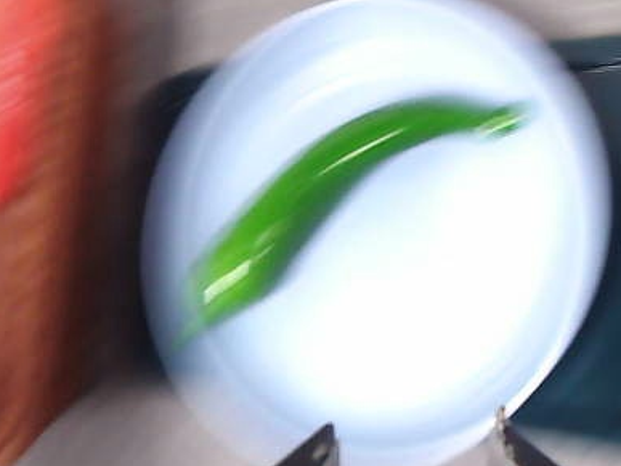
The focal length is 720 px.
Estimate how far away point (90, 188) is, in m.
0.367
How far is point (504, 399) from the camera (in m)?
0.272
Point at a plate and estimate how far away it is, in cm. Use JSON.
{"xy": [440, 293], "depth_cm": 30.3}
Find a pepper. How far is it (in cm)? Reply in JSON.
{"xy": [247, 261], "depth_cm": 31.4}
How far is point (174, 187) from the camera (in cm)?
33.6
